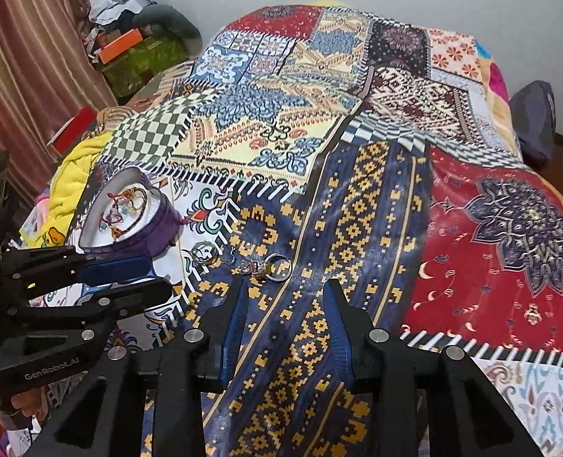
Does the tin at (131, 214) fall at a range of less than 44cm from the camera? Reply YES or NO.
Answer: YES.
what's the real distance the tin at (131, 214) to pixel (377, 207)
Report lengths in cm. Number only.
Answer: 21.1
Depth to pixel (478, 111), please. Report lengths in cm. Number only.
Answer: 34.8
Check if pixel (437, 130) is closer to camera than pixel (377, 207). Reply YES or NO.
Answer: NO.
Distance from camera to pixel (398, 79) minus distance to pixel (296, 247): what is it? Report lengths in cm. Number only.
Answer: 21.1
